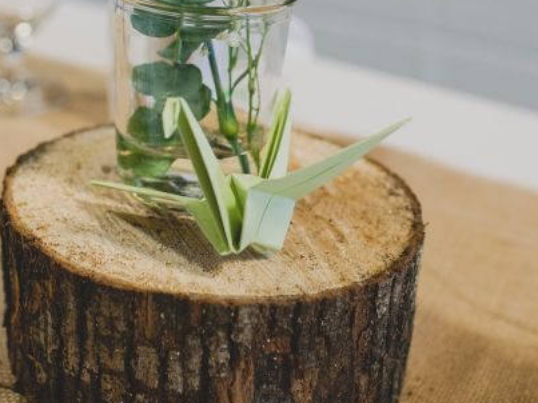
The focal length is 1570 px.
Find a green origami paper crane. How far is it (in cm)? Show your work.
Pixel: (246, 192)
Opposite edges: (91, 182), (406, 120)
Span in the image = sqrt((406 - 91)^2 + (182 - 120)^2) = 321 px
True span ≈ 13.7 cm
Distance = focal length * true span / span in the image = 1570 * 13.7 / 321 = 67.0 cm
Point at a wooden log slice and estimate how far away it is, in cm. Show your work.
Pixel: (204, 319)
Opposite edges: (8, 295), (409, 343)
Span in the image = sqrt((409 - 8)^2 + (343 - 295)^2) = 404 px
True span ≈ 17.2 cm
Distance = focal length * true span / span in the image = 1570 * 17.2 / 404 = 66.8 cm
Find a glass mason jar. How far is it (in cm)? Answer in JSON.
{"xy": [194, 59], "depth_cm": 68.7}
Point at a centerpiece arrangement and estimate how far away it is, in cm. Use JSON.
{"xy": [207, 170], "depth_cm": 66.5}
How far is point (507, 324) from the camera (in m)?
0.800
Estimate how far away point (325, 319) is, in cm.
65.9
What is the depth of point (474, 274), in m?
0.845
